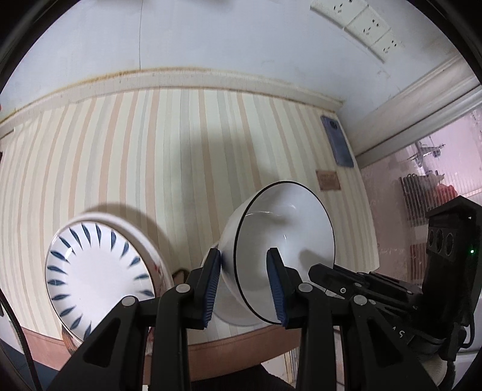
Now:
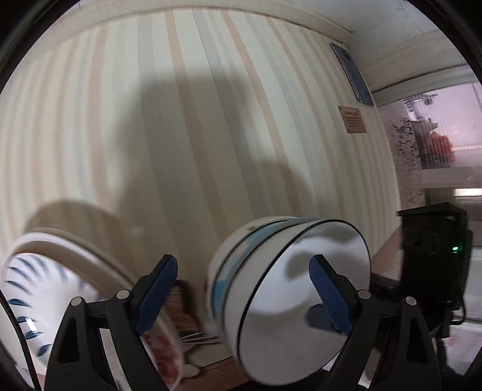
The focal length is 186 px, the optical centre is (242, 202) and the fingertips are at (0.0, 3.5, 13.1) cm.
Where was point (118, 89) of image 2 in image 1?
[167, 140]
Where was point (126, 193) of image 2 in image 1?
[165, 211]
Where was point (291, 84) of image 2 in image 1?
[276, 152]
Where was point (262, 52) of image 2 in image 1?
[258, 125]
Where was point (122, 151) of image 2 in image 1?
[166, 185]
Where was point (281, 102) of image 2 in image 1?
[267, 165]
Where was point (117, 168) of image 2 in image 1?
[161, 196]
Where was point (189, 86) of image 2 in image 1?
[208, 145]
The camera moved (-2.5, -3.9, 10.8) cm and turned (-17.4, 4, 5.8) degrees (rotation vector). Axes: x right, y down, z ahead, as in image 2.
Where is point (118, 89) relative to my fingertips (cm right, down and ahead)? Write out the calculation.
Match in image 1: (167, 140)
Lens distortion: too large to triangulate
Depth ≈ 12.4 cm
Right of the camera ≈ -12.0 cm
Down from the camera ≈ -11.0 cm
Offset = (right, down, depth) - fingertips = (-12.0, -11.0, 12.4) - (0.0, 3.5, 13.1) = (-12.0, -14.5, -0.7) cm
Between the fingers? no
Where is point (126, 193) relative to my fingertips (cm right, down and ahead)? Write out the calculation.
Match in image 1: (165, 211)
Lens distortion: too large to triangulate
Depth ≈ 13.4 cm
Right of the camera ≈ -9.8 cm
Down from the camera ≈ -0.8 cm
Offset = (right, down, depth) - fingertips = (-9.8, -0.8, 13.4) - (0.0, 3.5, 13.1) = (-9.8, -4.3, 0.3) cm
Between the fingers? no
